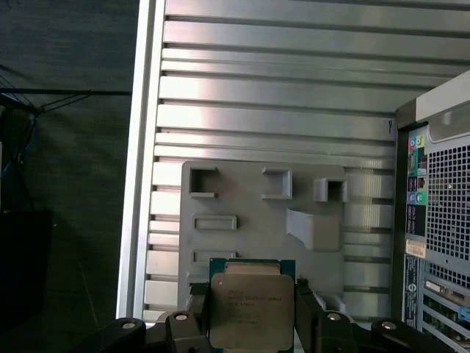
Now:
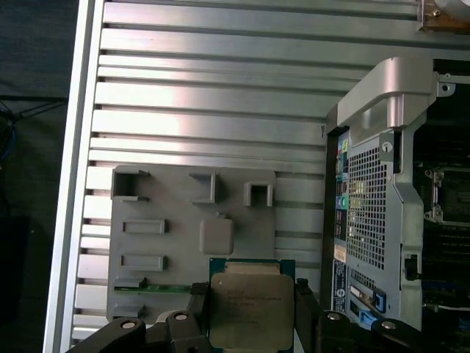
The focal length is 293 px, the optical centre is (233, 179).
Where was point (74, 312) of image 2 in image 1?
[144, 308]
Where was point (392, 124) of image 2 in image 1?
out of view
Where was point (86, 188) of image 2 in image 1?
[152, 184]
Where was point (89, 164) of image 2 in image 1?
[154, 159]
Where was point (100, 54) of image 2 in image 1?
[163, 47]
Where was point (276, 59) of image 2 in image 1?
[343, 53]
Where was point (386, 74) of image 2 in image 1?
out of view
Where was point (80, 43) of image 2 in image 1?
[143, 36]
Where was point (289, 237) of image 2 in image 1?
[358, 233]
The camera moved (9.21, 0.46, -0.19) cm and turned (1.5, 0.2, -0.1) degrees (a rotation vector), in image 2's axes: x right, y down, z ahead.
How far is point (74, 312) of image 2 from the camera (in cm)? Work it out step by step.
In image 1: (144, 308)
Lens distortion: small
Corrected for the turn = (144, 308) rotated by (-1.5, -0.2, 0.1) degrees = (142, 317)
Shift in x = 142 − 74 = 68 px
Pixels from centre = 142 − 233 = -91 px
Depth = (focal length × move right − pixels from centre × move ahead) ÷ shift = (293 × 9.21 − (-91) × (-0.19)) ÷ 68 = (2698.53 − 17.29) ÷ 68 = 2681.24 ÷ 68 = 39.4 cm
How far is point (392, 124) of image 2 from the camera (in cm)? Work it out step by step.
In image 1: out of view, so can't triangulate
Estimated depth ≈ 24.1 cm
